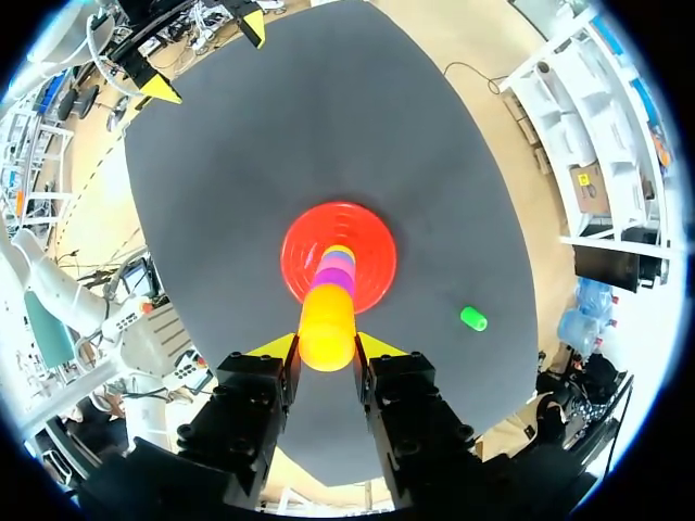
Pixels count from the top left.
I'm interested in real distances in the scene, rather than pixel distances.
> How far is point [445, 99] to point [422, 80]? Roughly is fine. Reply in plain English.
roughly 5 centimetres
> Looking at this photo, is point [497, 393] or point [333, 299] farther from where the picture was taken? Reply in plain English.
Point [497, 393].
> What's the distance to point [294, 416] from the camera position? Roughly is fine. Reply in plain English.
Approximately 39 centimetres.
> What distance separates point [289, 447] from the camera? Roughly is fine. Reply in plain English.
Its depth is about 40 centimetres.
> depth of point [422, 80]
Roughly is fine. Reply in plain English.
It's roughly 30 centimetres from the lens.
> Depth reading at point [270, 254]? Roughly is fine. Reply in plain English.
It's 35 centimetres away.
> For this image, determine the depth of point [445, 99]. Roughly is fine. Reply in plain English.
Roughly 30 centimetres.
